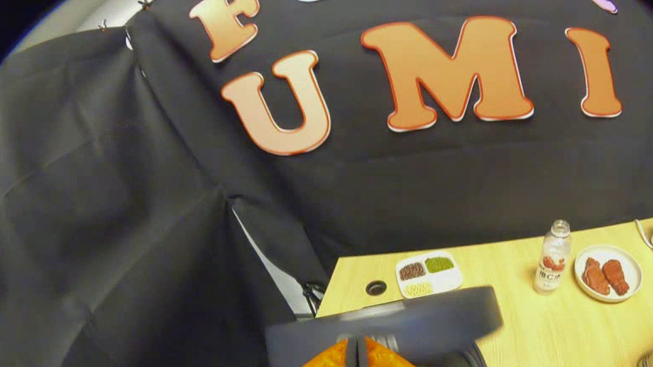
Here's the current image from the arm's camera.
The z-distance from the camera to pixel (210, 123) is 85.3 cm.
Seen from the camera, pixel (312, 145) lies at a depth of 76.3 cm.
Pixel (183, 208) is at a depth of 80.4 cm.
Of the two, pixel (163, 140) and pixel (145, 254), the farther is pixel (163, 140).
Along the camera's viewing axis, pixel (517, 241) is 62.0 cm out.
